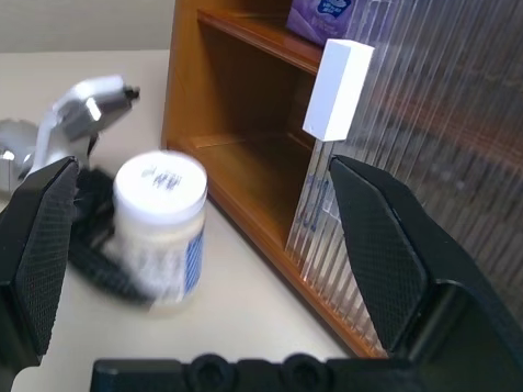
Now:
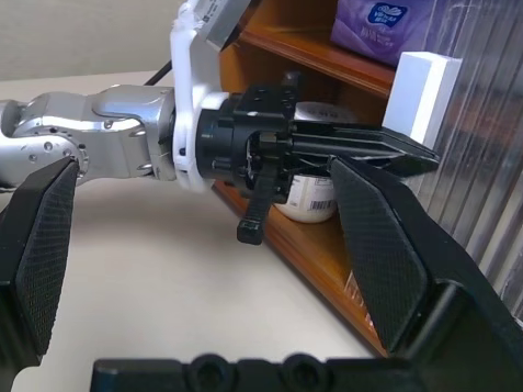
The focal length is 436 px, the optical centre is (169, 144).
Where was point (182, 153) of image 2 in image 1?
moved
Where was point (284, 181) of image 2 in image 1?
moved
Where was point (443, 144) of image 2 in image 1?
[365, 120]
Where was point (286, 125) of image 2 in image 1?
moved
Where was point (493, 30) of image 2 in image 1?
[405, 22]
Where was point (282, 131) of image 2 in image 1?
moved
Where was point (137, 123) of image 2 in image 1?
moved
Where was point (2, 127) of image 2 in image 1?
moved
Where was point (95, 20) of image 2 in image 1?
out of view
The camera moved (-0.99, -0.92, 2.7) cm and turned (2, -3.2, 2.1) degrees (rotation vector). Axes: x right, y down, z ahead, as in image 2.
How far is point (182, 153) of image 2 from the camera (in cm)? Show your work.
Same point in image 1: it moved, so can't triangulate
Depth by eye ≈ 23.5 cm
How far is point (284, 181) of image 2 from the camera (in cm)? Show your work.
Same point in image 1: it moved, so can't triangulate
Depth by eye ≈ 22.3 cm
